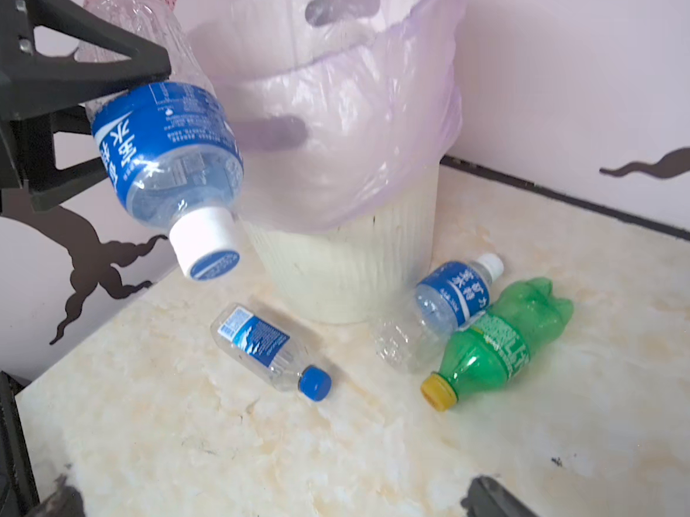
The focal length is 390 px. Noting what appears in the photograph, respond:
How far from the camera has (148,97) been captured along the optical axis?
176 millimetres

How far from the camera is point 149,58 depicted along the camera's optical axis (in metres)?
0.183

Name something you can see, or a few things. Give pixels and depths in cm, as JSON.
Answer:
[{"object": "bin", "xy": [373, 235], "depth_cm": 39.5}]

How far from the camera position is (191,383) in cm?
46.6

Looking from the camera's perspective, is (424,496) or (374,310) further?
(374,310)

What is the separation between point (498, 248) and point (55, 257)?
62.7cm

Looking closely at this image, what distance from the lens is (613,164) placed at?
1.829ft

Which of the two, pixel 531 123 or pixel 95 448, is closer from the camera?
pixel 95 448

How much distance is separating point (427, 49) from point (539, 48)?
31.2 cm

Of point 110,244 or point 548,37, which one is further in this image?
point 110,244

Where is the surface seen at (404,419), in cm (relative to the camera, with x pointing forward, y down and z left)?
(40.7, 15.2, -5.5)

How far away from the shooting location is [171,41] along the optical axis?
21.0 centimetres

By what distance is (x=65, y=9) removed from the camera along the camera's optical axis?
0.533 feet

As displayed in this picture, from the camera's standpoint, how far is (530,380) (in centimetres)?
41.9

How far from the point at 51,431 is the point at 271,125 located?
474mm

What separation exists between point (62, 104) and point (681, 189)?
0.618 m

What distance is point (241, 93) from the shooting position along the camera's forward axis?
27.9 centimetres

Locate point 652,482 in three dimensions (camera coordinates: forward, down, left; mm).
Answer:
(353, 167, -236)
